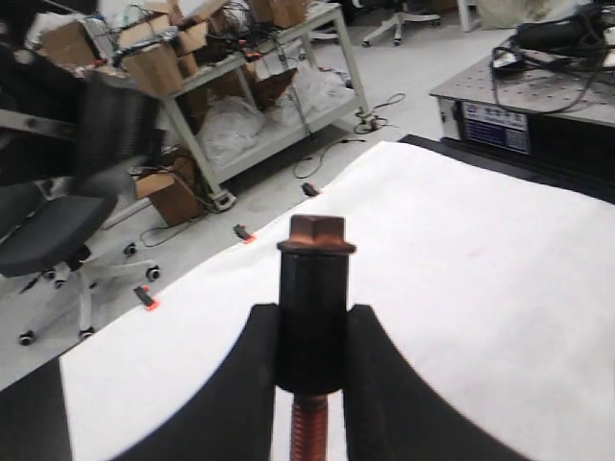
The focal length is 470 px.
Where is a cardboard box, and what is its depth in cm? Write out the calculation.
Location: (174, 201)
Edge pixels: (161, 172), (188, 220)
Apparent span = √((188 − 161)² + (220 − 172)²) = 55 px
True span ≈ 26.2 cm
Depth = focal length × true span ÷ apparent span = 470 × 26.2 ÷ 55 = 223.9 cm
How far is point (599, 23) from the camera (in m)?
0.623
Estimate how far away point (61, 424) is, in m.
0.524
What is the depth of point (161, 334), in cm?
58.7
